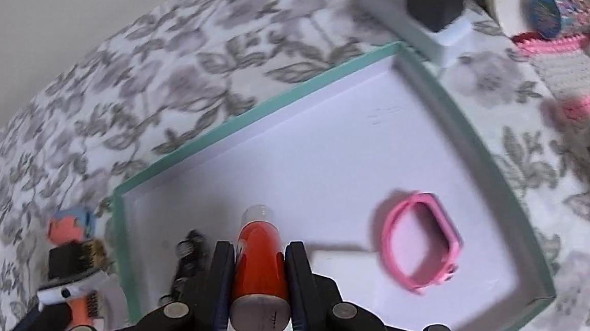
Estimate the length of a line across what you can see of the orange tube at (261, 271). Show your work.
Real size ≈ 1.7 cm
Endpoints: (235, 269), (285, 274)
Size in the image = √((285 - 235)² + (274 - 269)²) = 50 px
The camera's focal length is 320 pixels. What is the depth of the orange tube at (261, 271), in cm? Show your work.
Distance from the camera = focal length · real size / size in the image = 320 · 1.7 / 50 = 10.9 cm
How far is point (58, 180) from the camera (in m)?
0.372
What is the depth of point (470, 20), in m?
0.244
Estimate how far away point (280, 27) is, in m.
0.320
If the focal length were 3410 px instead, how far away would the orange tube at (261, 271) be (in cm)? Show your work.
Distance from the camera = focal length · real size / size in the image = 3410 · 1.7 / 50 = 115.9 cm
